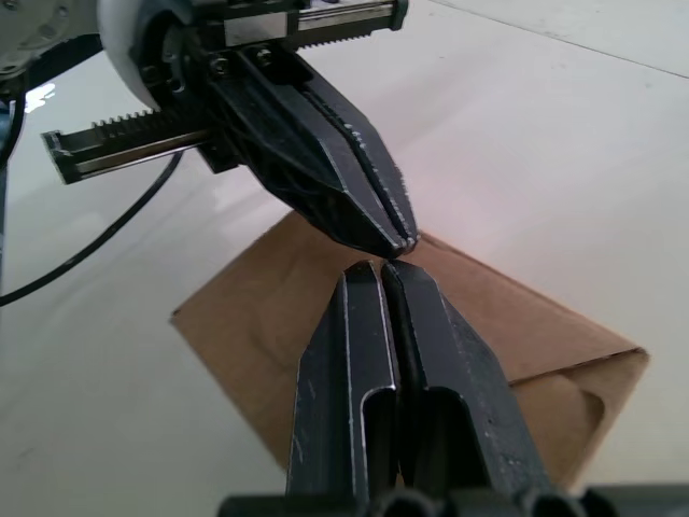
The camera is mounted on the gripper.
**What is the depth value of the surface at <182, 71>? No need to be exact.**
0.12 m

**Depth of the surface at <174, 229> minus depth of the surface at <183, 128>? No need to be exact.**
0.13 m

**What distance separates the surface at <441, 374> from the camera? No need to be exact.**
0.06 m

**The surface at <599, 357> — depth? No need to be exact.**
0.08 m

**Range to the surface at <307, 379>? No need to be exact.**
0.07 m

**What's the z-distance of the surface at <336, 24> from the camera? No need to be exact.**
0.13 m

